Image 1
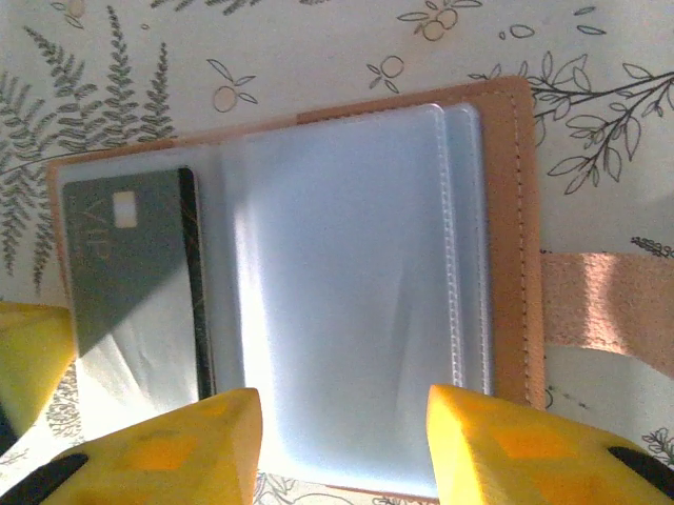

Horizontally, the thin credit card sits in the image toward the left.
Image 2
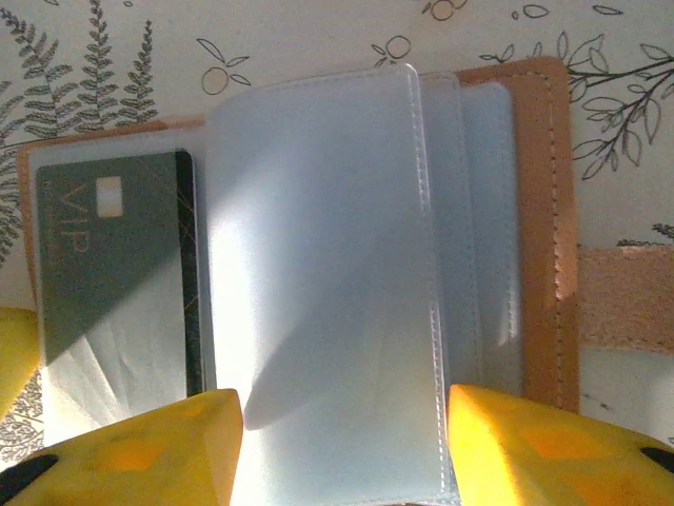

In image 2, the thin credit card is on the left.
